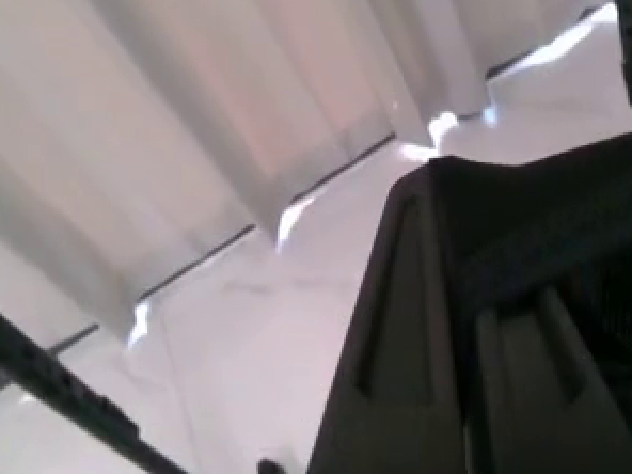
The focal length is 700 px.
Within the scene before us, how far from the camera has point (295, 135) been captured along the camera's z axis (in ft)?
4.83

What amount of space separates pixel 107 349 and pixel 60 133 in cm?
50.7

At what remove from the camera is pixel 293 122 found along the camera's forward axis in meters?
1.45

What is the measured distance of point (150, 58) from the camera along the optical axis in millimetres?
1234

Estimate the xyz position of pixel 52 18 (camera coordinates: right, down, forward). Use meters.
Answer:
(-0.418, -0.352, 1.136)

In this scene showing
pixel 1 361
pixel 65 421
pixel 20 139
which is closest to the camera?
pixel 1 361

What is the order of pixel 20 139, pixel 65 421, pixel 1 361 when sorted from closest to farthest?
pixel 1 361
pixel 20 139
pixel 65 421

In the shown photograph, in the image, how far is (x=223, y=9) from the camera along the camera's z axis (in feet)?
4.09

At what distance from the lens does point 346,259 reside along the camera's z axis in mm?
1453

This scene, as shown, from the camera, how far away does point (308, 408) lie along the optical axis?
1.27m

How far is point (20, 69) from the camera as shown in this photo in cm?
116.7

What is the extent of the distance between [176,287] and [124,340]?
0.15 metres

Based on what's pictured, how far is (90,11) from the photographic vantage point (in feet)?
3.78

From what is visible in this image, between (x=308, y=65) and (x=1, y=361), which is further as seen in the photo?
(x=308, y=65)

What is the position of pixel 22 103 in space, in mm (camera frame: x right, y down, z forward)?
(-489, -226, 1204)

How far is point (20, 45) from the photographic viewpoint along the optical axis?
114.3 cm

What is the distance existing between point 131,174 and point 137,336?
375 mm

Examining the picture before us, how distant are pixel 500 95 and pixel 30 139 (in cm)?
98.7

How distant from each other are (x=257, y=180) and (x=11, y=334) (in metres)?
0.86

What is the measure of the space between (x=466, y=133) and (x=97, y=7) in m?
0.82

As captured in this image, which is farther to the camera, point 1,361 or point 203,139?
point 203,139

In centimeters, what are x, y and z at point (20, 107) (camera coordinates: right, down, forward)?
(-49.3, -21.9, 120.6)

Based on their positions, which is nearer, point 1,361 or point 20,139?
point 1,361
